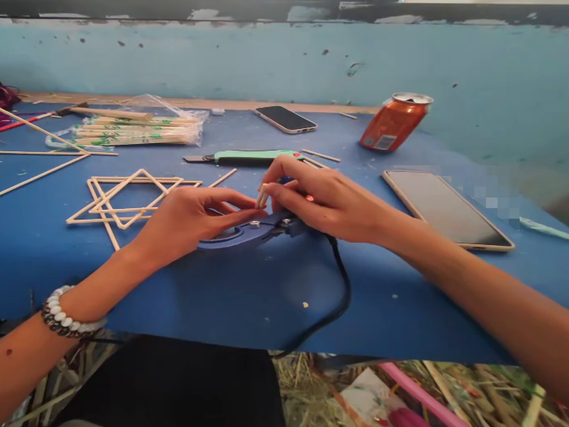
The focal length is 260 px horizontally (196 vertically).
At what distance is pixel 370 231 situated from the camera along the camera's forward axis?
0.25m

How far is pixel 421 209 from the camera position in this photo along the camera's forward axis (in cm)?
40.4

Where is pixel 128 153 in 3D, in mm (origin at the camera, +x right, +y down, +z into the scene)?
(-254, -130, 370)

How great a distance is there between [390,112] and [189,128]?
0.33m

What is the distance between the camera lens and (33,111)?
0.41m

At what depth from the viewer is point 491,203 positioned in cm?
44.1

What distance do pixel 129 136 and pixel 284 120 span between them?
324mm

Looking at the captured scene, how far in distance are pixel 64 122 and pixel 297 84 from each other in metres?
0.58

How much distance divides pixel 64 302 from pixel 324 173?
26.0 centimetres

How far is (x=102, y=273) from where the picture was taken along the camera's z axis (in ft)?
0.67

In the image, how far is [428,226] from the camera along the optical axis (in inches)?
10.80

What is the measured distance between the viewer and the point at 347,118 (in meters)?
0.61

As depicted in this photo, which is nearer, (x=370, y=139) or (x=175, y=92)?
(x=370, y=139)

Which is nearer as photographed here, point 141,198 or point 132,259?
point 132,259

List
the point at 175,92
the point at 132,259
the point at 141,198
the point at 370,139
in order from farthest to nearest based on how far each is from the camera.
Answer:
the point at 175,92 > the point at 370,139 > the point at 141,198 > the point at 132,259

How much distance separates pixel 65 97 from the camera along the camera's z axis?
1.623 feet

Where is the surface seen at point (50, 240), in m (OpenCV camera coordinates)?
(-0.252, 0.044, 0.234)

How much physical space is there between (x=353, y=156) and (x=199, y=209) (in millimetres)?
343

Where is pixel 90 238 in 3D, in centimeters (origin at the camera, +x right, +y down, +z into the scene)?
(-21.0, 4.1, 24.8)

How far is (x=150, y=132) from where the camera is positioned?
398mm

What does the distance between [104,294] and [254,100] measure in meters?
0.70

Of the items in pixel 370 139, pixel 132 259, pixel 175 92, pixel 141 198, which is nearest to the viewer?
pixel 132 259
